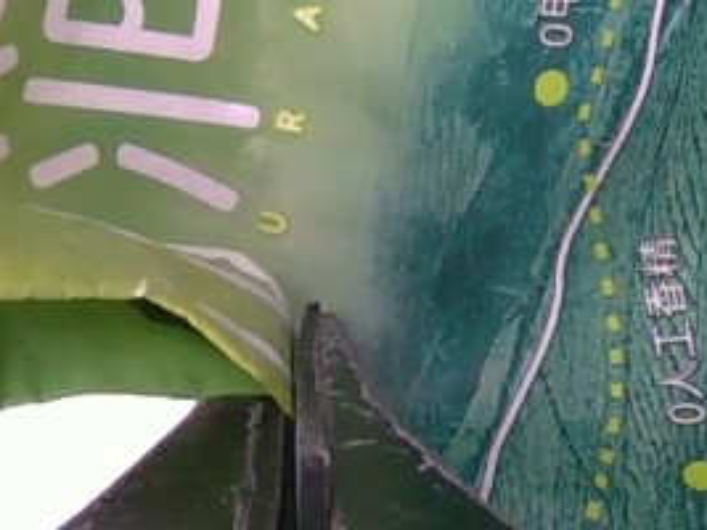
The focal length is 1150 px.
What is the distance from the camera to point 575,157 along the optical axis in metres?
0.15

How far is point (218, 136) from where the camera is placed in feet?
0.49

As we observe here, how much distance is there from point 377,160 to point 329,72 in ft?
0.04

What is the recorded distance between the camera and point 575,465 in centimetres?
14.6

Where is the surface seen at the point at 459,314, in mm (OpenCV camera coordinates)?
(14, 6, 150)

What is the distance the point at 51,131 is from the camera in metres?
0.15

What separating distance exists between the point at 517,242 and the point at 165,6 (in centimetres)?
5.6

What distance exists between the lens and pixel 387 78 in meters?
0.15

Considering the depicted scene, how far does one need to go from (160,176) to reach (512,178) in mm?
46

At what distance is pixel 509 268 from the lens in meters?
0.15

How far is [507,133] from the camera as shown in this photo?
0.15 meters

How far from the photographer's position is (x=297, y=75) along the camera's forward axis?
0.496 feet

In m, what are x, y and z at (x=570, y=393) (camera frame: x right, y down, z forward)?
(0.028, 0.016, 0.149)

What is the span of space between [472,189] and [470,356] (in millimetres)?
22

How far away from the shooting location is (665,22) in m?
0.15

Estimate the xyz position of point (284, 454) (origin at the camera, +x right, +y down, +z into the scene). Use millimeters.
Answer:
(-6, 16, 101)
